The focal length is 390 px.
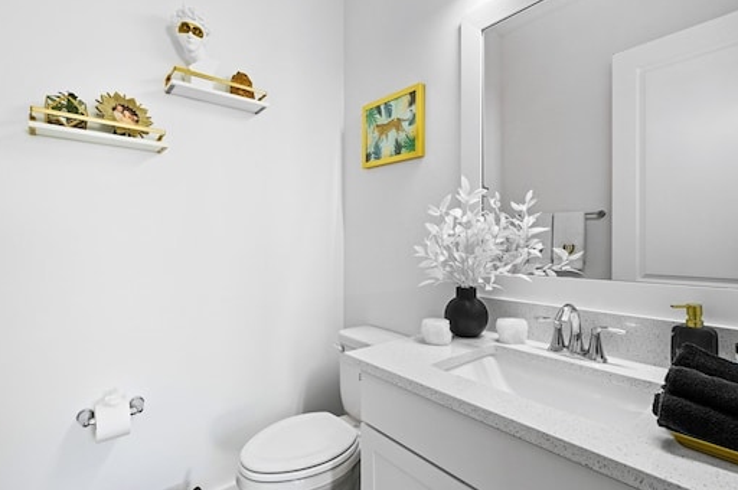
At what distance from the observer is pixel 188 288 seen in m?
1.64

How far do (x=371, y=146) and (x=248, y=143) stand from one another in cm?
56

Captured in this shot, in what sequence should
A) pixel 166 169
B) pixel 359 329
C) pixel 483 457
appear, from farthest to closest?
pixel 359 329 > pixel 166 169 > pixel 483 457

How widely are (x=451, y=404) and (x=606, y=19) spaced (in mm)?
1143

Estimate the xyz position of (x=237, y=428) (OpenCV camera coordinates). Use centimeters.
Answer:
(-59, 82, 176)

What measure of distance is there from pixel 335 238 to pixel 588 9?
1.40 meters

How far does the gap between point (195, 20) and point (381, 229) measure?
1143 millimetres

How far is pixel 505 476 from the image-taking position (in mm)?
761

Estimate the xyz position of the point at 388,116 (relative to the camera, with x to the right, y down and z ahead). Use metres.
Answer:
(0.09, -0.58, 1.77)

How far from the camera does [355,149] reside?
6.60ft

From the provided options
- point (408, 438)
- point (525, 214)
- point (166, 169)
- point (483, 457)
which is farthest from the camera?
point (166, 169)

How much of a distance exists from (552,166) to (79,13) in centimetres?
172

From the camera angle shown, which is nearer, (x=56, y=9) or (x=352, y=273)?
(x=56, y=9)

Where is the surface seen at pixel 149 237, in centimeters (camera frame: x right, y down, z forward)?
(-87, -3, 155)

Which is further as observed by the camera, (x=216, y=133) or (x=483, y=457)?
(x=216, y=133)

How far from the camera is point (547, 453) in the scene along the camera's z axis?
27.3 inches

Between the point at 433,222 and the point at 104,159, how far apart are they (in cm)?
127

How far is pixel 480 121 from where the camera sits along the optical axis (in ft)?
4.61

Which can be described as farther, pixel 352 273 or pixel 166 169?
pixel 352 273

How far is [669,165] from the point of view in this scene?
1.00 m

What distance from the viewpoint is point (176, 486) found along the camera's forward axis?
1.61 m

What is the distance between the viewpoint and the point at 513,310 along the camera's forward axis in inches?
52.3

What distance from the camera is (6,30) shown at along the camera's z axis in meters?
1.29
